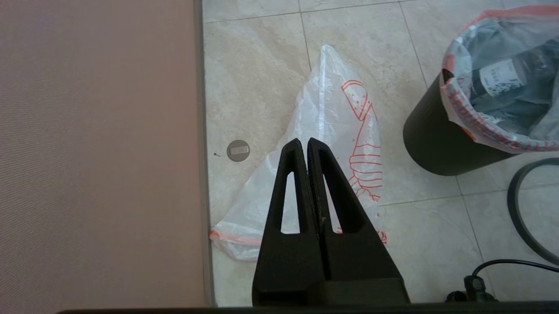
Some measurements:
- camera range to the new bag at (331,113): 583 mm
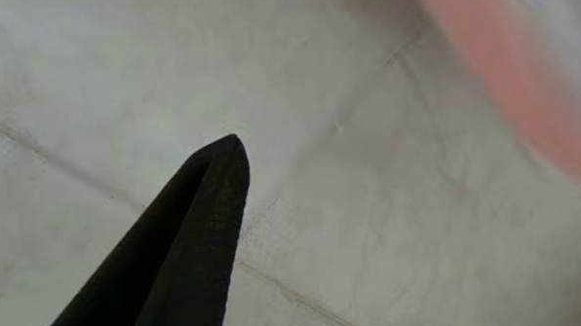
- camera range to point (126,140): 276 mm
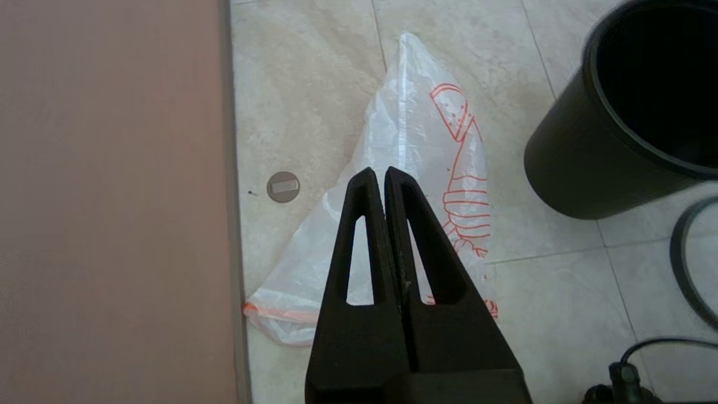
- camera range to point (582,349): 649 mm
